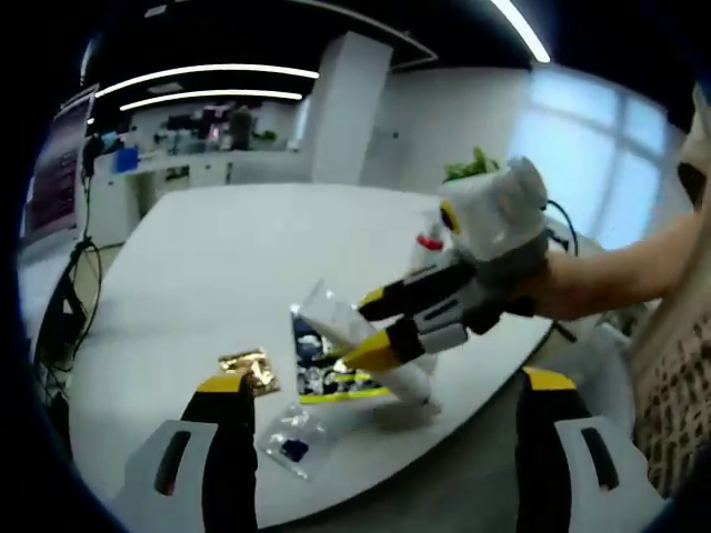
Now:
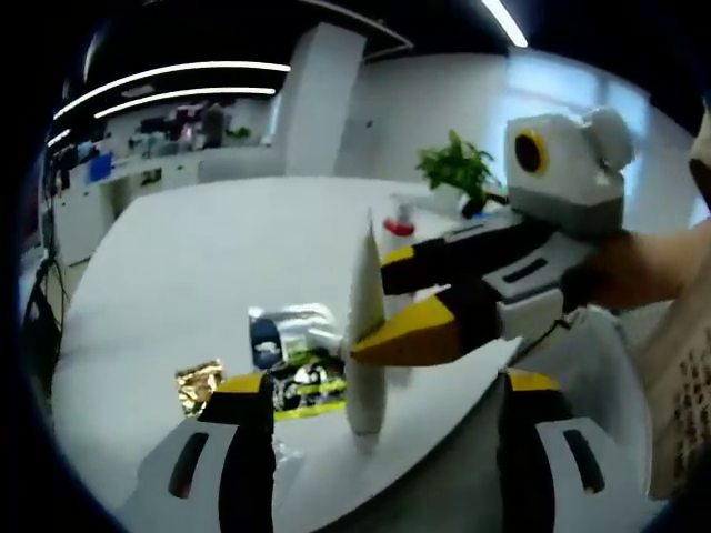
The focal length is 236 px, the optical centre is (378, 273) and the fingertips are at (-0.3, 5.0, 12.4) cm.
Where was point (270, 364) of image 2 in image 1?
[311, 355]
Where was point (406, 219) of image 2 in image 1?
[436, 235]
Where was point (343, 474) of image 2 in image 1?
[371, 453]
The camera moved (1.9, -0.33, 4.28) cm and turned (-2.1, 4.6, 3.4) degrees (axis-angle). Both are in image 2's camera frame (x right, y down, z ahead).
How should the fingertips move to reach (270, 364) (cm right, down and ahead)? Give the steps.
In image 1: (311, 355)
Lens distortion: too large to triangulate
Depth by eye ≈ 22.5 cm
Right of the camera ≈ -11.8 cm
Down from the camera ≈ 10.0 cm
From the fingertips = (right, down, depth) - fingertips = (-11.8, 10.0, 22.5) - (-0.3, 5.0, 12.4) = (-11.5, 5.0, 10.1) cm
Between the fingers? no
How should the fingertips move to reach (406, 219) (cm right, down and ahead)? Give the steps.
In image 1: (436, 235)
Lens distortion: small
With the camera's turn undone = (436, 235) rotated by (2.1, -4.6, -3.4) degrees = (414, 224)
Disparity in x = 414 - 406 = 8 px, too small to triangulate
Depth by eye ≈ 30.1 cm
Right of the camera ≈ 3.6 cm
Down from the camera ≈ -7.1 cm
From the fingertips = (right, down, depth) - fingertips = (3.6, -7.1, 30.1) - (-0.3, 5.0, 12.4) = (3.9, -12.1, 17.7) cm
Between the fingers? no
